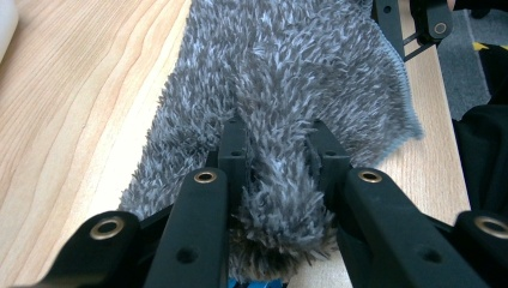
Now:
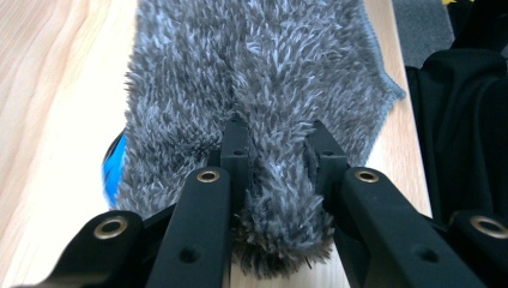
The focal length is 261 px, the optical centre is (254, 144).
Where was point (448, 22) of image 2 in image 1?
[480, 67]
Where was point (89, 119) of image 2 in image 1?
[134, 156]
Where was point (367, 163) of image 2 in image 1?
hidden
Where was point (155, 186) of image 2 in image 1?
moved
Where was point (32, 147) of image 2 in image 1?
[78, 179]
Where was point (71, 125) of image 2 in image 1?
[116, 160]
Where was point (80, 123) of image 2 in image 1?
[125, 159]
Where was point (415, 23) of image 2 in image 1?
[444, 66]
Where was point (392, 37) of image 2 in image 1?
[441, 97]
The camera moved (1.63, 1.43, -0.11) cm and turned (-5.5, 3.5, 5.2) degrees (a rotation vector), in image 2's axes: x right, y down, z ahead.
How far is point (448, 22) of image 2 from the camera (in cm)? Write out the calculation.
Match in image 1: (480, 67)
Lens distortion: small
Without the rotation = (480, 67) rotated by (5.5, -3.5, -5.2) degrees = (452, 24)
Disparity in x = 452 - 448 = 4 px, too small to triangulate
Depth ≈ 116.3 cm
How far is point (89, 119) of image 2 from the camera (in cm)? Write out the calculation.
Match in image 1: (134, 156)
Lens distortion: small
Without the rotation = (134, 156) rotated by (5.5, -3.5, -5.2) degrees = (115, 143)
Disparity in x = 115 - 89 = 26 px
Pixels from centre = 115 - 254 = -139 px
Depth = (focal length × move right - pixels from centre × move ahead) / disparity = (261 × 1.63 - (-139) × (-0.11)) / 26 = (425.43 - 15.29) / 26 = 410.14 / 26 = 15.8 cm
